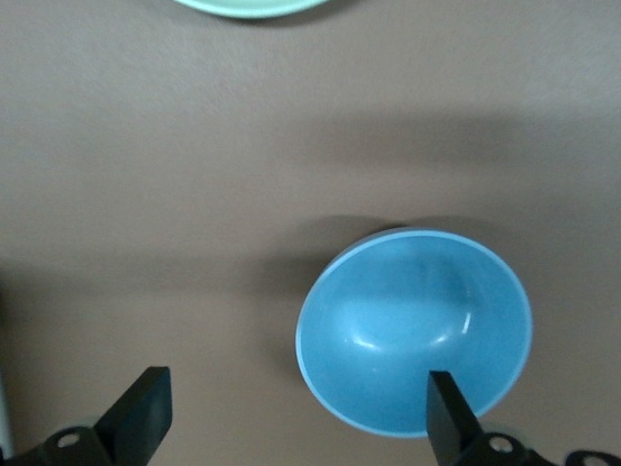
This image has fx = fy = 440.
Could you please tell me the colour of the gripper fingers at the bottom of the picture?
Black
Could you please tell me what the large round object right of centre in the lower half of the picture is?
It is a blue bowl.
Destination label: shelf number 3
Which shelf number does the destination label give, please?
Shelf number 3
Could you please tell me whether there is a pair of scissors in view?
No, there are no scissors in view.
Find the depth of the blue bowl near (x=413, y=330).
299 mm
